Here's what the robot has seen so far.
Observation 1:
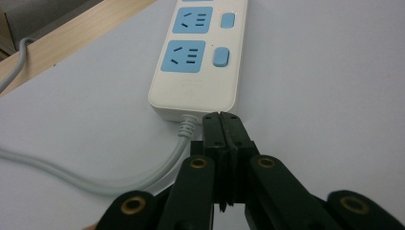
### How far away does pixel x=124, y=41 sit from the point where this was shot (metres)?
0.241 m.

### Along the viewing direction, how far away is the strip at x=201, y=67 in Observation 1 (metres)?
0.171 m.

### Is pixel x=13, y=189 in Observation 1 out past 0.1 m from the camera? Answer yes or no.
Yes.

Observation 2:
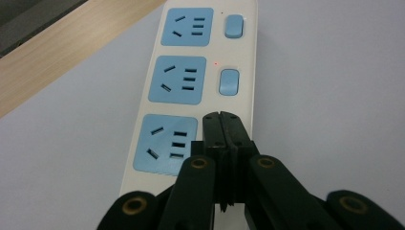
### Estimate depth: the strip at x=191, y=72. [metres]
0.135 m.

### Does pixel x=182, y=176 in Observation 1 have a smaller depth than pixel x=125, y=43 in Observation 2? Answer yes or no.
Yes.

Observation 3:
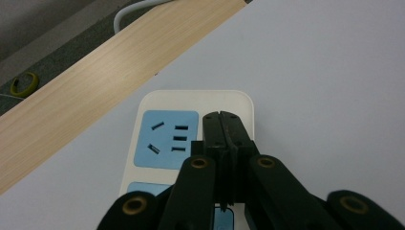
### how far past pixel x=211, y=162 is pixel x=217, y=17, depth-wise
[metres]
0.155 m.

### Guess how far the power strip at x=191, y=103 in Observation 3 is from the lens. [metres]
0.126 m.

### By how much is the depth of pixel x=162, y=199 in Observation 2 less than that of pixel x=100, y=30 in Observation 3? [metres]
1.209 m.

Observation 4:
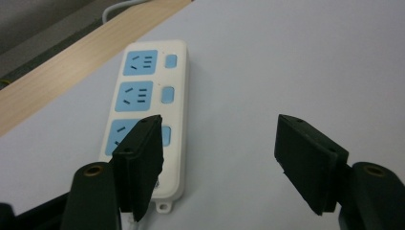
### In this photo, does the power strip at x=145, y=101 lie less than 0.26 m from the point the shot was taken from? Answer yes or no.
Yes.

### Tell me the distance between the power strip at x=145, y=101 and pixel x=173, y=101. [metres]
0.027 m.

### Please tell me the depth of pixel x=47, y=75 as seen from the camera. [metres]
0.297 m.

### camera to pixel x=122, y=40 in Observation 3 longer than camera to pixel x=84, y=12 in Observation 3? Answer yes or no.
No.

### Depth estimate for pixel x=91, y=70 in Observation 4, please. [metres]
0.295 m.

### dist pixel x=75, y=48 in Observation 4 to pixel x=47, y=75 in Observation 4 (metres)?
0.059 m.

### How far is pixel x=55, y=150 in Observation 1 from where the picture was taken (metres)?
0.196 m.

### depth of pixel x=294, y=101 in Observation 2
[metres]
0.156 m.

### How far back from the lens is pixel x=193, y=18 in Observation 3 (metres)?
0.233 m.

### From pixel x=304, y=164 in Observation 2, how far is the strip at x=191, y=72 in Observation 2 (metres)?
0.098 m.

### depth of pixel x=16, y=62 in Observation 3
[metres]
1.261 m.

